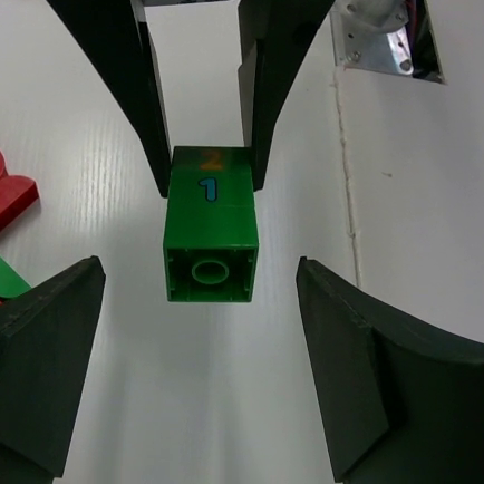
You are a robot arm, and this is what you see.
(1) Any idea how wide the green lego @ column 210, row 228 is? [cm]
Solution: Approx. 3.1 centimeters
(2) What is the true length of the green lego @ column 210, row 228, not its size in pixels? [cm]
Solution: Approx. 6.4 centimeters
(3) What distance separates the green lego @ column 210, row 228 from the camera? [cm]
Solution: Approx. 15.1 centimeters
